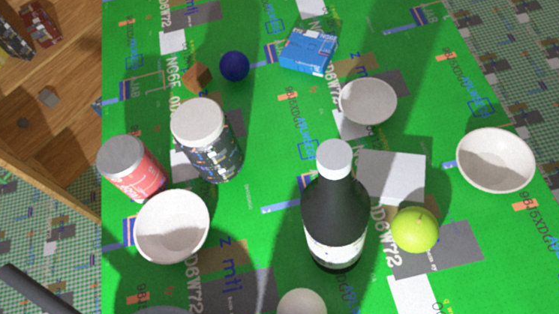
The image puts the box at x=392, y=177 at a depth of 61 cm.
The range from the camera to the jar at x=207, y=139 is 55 cm.
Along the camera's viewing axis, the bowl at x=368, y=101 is 70 cm out.
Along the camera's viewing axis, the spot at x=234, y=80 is 74 cm out.
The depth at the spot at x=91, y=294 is 141 cm.
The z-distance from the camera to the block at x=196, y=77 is 74 cm.
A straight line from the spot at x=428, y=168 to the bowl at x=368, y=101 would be 16 cm long.
